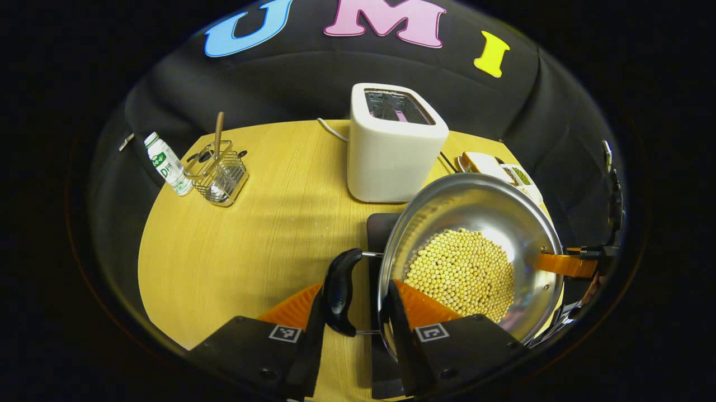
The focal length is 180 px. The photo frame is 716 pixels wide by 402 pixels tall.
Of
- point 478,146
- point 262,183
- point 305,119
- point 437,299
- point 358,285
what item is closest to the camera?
point 437,299

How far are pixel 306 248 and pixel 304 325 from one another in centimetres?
18.9

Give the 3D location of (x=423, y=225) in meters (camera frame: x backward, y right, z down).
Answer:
(-0.191, 0.076, 0.026)

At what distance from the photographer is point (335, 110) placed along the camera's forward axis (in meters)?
0.519

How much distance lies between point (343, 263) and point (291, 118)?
0.596m

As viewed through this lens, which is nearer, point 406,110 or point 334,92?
point 406,110

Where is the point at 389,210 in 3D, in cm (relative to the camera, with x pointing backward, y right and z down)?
(-30.4, 5.7, 1.1)

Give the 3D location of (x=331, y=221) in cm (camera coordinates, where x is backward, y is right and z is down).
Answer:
(-28.7, -4.0, 3.1)

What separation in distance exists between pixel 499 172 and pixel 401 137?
286 mm

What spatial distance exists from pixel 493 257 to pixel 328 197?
0.291 meters

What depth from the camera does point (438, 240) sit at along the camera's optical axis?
0.203 m

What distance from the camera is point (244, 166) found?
311 mm

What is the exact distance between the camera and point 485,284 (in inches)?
6.49

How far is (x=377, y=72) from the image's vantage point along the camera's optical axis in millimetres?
402

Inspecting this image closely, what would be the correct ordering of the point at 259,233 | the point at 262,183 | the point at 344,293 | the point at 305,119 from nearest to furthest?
the point at 344,293, the point at 259,233, the point at 262,183, the point at 305,119

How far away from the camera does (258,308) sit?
0.191m

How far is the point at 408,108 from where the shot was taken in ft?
0.787

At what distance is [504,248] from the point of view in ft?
0.646

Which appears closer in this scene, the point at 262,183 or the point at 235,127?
the point at 262,183

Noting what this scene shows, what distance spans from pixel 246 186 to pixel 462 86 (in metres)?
0.685

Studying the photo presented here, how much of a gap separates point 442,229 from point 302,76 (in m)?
0.583

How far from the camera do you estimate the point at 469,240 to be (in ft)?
0.679

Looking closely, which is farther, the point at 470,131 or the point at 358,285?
the point at 470,131
